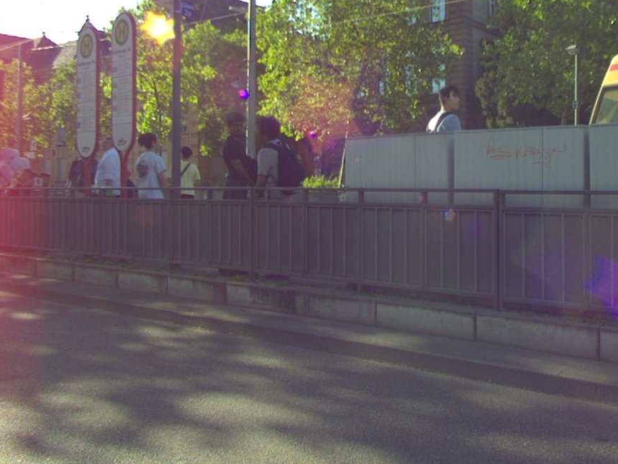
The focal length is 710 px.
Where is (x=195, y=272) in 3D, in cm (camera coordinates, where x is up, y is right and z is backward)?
(-43, -124, -806)

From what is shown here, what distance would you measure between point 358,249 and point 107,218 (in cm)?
409

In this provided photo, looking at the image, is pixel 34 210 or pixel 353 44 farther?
pixel 353 44

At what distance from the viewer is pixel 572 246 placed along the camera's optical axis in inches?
200

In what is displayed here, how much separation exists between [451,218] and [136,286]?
4.31 metres

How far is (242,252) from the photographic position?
7537 millimetres

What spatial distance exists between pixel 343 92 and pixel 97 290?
31.3 metres

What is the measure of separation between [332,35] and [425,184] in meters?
30.2

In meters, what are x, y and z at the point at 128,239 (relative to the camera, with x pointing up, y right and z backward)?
(-0.07, -2.18, -8.98)

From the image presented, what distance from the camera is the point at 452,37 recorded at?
43058 millimetres

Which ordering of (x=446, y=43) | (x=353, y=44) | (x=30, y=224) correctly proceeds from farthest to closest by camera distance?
(x=446, y=43) > (x=353, y=44) > (x=30, y=224)

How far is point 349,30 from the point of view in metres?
33.2

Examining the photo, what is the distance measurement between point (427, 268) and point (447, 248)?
25 cm

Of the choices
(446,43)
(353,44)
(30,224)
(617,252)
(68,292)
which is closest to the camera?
(617,252)

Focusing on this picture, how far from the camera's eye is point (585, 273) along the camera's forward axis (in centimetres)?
499

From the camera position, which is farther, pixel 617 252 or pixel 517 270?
pixel 517 270

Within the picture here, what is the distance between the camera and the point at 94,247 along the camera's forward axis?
9.47m

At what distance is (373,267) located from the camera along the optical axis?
632cm

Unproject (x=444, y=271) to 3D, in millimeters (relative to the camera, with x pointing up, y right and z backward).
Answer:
(-321, 1142, -5901)

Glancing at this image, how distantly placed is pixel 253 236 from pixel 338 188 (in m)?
1.25

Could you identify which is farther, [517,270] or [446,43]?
[446,43]

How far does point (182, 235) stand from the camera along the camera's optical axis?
8222 millimetres

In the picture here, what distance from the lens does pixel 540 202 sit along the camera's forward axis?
5337 mm
